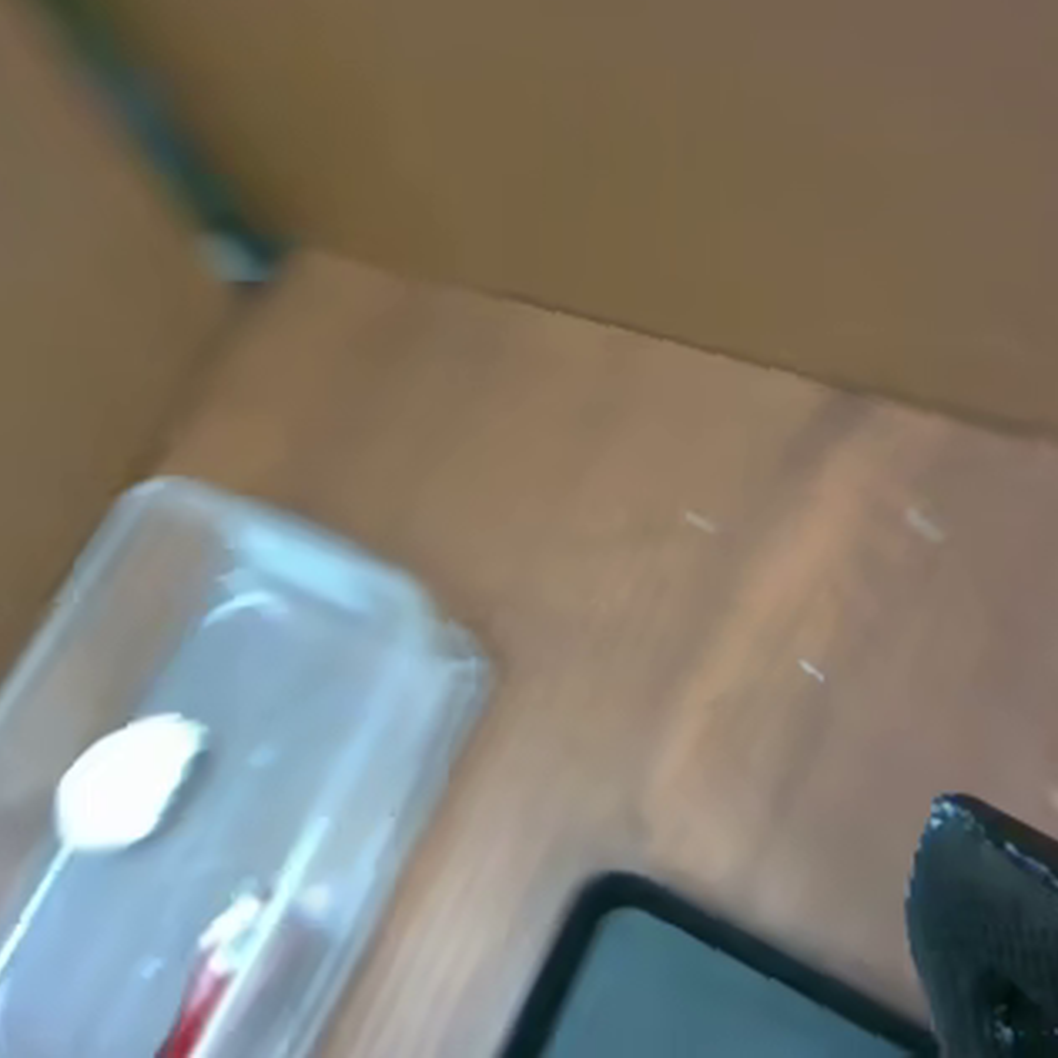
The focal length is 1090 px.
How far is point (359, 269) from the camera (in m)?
0.734
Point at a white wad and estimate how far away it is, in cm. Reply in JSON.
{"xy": [132, 785], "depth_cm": 56.9}
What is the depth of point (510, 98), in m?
0.509
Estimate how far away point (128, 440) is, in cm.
71.0
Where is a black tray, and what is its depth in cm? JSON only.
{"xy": [704, 996], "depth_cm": 46.1}
